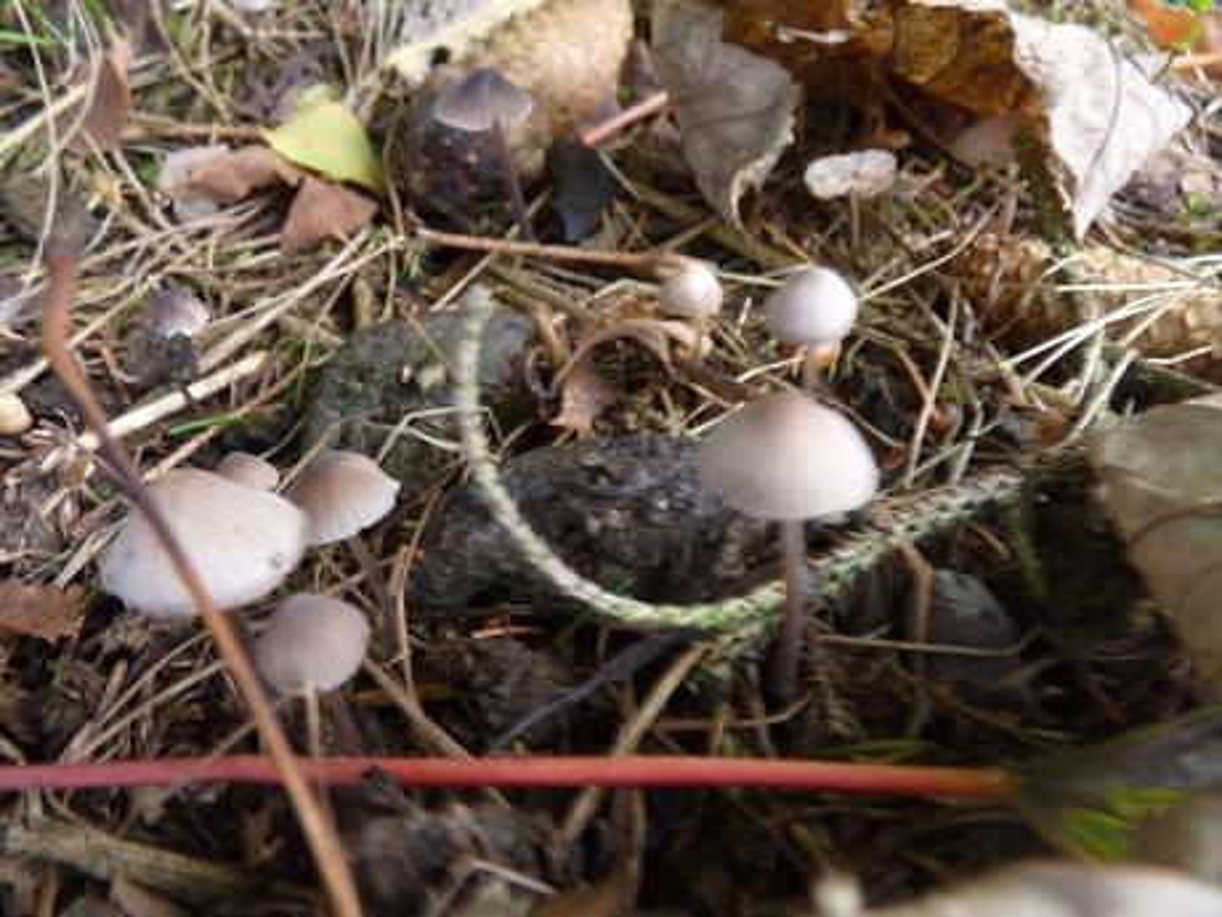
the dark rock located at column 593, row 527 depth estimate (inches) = 9.0
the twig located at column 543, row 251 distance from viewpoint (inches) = 11.7
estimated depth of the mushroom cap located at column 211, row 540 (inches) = 7.4
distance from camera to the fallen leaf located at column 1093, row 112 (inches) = 10.9
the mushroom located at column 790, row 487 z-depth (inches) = 7.5
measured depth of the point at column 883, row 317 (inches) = 10.8
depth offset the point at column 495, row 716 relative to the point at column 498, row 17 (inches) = -4.6
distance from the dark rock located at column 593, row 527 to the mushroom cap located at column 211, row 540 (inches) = 2.3
